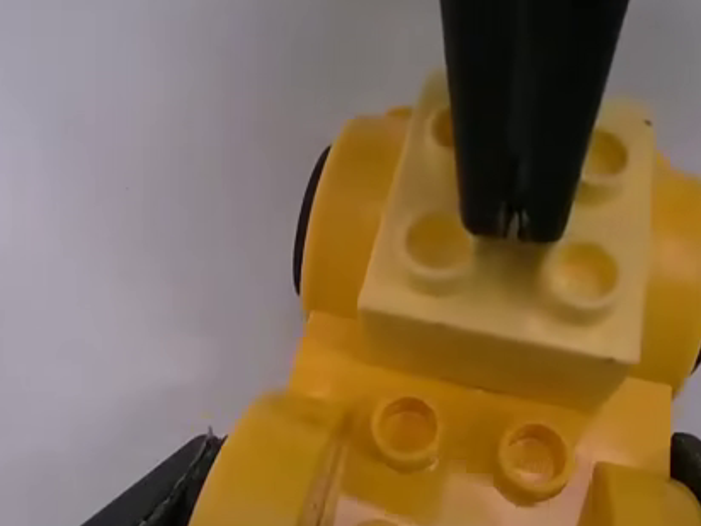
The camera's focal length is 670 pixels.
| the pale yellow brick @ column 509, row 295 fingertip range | 0.038m |
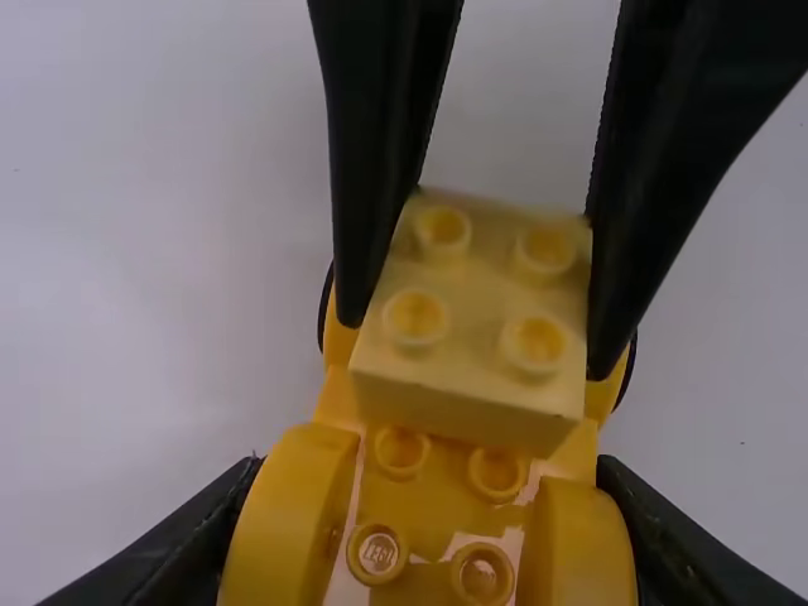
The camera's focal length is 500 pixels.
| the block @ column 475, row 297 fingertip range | 0.041m |
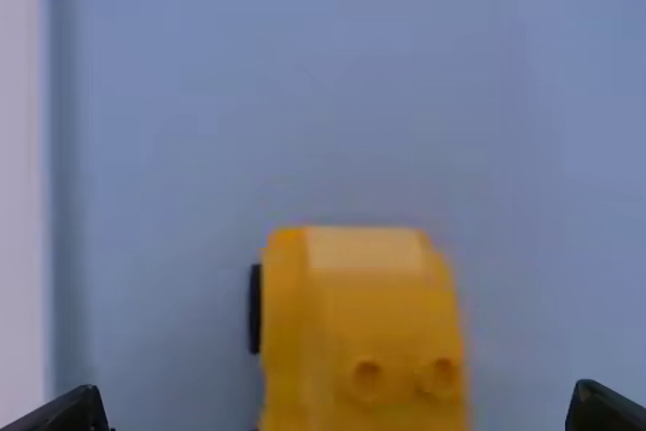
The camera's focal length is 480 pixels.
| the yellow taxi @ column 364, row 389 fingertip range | 0.021m |
